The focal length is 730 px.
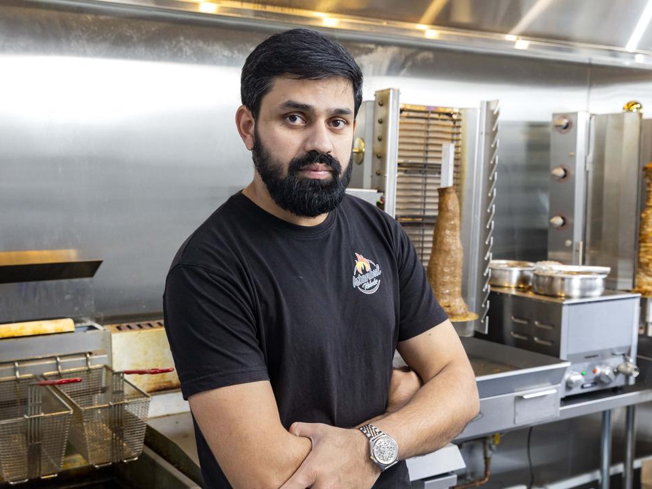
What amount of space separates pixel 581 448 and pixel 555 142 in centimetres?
167

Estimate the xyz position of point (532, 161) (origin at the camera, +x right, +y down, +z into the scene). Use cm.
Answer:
(103, -42, 362)

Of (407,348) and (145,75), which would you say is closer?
(407,348)

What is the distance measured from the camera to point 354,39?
2.99 m

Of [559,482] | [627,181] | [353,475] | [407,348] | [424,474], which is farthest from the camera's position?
[559,482]

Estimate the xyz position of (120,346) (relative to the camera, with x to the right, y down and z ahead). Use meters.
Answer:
(-0.66, 0.33, 2.37)

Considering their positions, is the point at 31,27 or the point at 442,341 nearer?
the point at 442,341

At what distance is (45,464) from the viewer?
1.76 meters

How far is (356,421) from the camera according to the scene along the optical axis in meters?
1.44

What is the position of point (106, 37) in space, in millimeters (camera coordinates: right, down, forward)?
(-735, -695, 2465)

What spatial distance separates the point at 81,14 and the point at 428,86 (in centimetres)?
151

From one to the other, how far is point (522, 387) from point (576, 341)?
0.37m

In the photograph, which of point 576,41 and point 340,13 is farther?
point 576,41

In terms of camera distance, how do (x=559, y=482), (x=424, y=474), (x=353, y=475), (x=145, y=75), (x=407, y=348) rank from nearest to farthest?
(x=353, y=475) < (x=407, y=348) < (x=424, y=474) < (x=145, y=75) < (x=559, y=482)

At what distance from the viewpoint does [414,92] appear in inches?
126

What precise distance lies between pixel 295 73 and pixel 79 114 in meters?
1.36

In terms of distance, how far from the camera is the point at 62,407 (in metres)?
1.83

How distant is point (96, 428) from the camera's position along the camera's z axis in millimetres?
1823

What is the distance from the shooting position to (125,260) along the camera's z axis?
102 inches

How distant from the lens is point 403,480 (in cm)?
152

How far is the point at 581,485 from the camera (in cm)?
394

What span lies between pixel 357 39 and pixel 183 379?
207cm

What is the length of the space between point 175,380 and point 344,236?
1.22m
